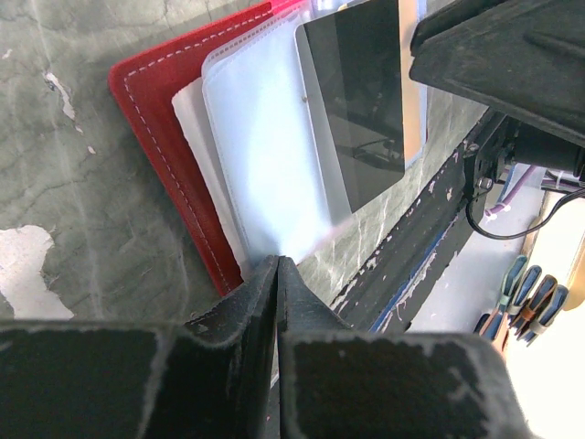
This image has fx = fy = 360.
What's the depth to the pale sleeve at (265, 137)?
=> around 4.7 inches
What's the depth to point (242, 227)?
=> around 4.9 inches
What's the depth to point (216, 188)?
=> around 4.4 inches
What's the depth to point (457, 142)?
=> around 10.9 inches
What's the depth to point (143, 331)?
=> around 1.4 inches
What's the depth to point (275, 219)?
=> around 5.4 inches
